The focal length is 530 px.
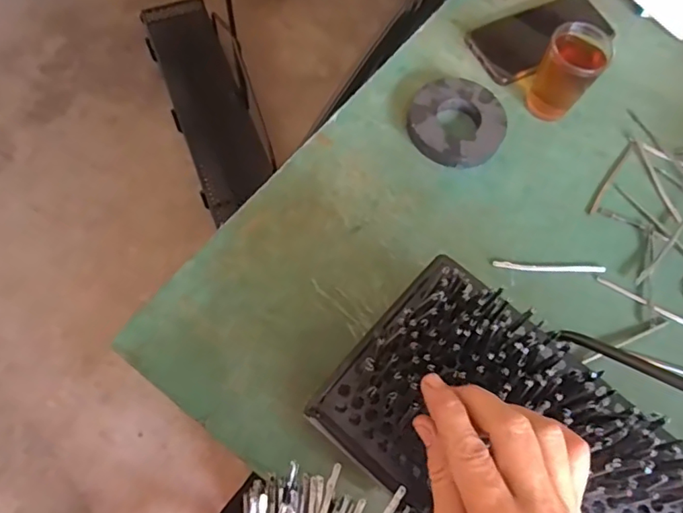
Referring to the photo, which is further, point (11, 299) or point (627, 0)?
point (11, 299)

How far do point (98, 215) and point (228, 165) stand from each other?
11.47 inches

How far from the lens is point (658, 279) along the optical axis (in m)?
0.483

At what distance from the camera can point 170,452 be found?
3.194 ft

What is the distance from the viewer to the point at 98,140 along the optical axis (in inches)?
47.17

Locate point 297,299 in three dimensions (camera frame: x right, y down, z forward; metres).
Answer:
(-0.037, 0.037, 0.455)

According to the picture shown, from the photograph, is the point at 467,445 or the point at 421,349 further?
the point at 421,349

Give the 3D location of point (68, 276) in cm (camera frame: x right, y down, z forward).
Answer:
(-55.5, 4.0, 110.1)

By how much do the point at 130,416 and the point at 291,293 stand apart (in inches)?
26.81

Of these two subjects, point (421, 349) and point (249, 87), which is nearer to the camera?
point (421, 349)

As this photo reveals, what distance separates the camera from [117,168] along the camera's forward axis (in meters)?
1.164

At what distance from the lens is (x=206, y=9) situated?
1312mm

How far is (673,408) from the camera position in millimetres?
438

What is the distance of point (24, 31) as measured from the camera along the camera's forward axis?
1.361m

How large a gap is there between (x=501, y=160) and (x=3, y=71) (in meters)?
1.270

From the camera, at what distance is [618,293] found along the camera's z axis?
1.583 ft

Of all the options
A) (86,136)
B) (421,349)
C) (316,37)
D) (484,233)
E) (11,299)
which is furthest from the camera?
(316,37)

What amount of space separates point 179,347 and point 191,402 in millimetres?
44

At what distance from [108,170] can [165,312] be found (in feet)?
2.765

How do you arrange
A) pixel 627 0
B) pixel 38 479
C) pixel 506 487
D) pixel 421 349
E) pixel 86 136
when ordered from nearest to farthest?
1. pixel 506 487
2. pixel 421 349
3. pixel 627 0
4. pixel 38 479
5. pixel 86 136

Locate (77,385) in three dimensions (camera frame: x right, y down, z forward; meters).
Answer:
(-0.497, 0.243, 1.021)

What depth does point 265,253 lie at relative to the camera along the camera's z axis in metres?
0.473

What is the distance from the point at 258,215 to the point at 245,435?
0.624 feet
